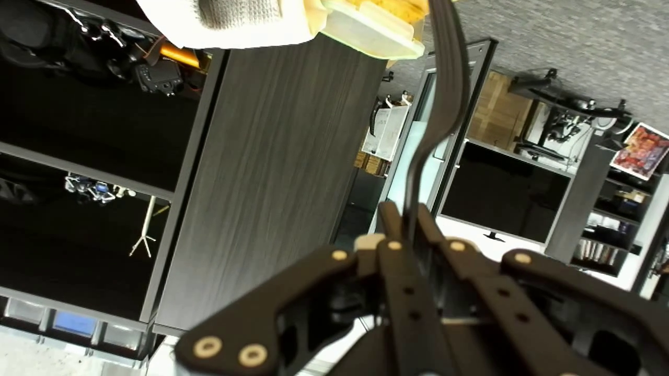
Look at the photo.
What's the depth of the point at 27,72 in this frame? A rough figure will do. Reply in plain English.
In this image, the depth of the point at 27,72 is roughly 1.17 m.

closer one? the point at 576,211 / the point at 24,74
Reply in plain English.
In the comparison between the point at 576,211 and the point at 24,74, the closer to the camera is the point at 24,74.

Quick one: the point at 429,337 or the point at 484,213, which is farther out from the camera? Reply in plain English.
Measured from the camera, the farther of the point at 484,213 and the point at 429,337 is the point at 484,213.

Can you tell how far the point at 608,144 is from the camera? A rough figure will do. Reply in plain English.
The range from the camera to the point at 608,144 is 3.64 m.

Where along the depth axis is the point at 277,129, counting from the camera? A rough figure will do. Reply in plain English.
In camera coordinates, the point at 277,129 has a depth of 0.96 m.

